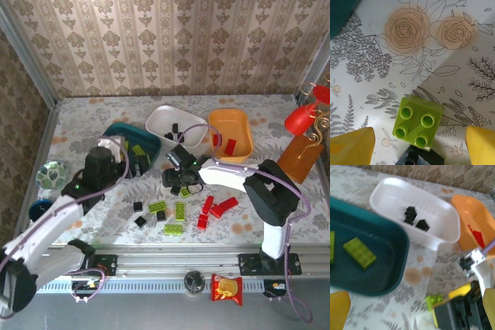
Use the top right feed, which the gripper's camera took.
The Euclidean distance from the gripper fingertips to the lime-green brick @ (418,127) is 0.5 cm.
